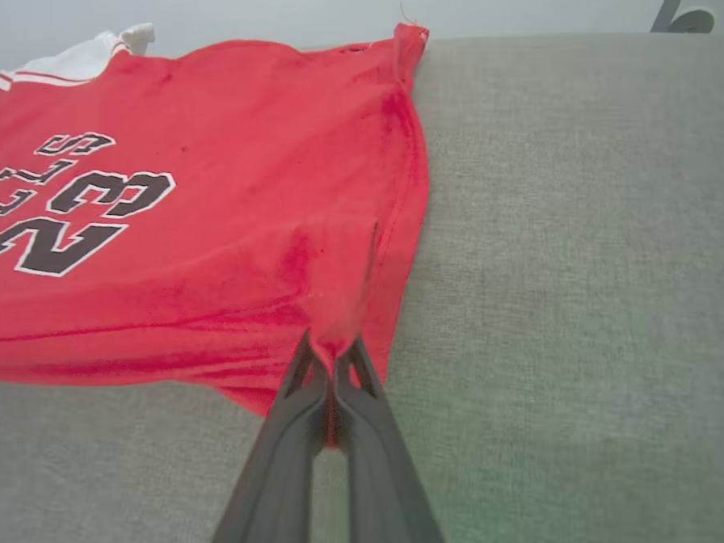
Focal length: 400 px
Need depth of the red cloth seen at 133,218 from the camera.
Roughly 8.5in from the viewpoint.
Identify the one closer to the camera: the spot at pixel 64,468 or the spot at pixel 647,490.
The closer one is the spot at pixel 647,490.
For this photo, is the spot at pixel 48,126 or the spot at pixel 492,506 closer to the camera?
Closer: the spot at pixel 492,506
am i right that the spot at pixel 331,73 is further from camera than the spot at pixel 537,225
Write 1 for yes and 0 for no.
1
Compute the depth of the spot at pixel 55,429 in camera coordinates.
It's about 7.0in away.
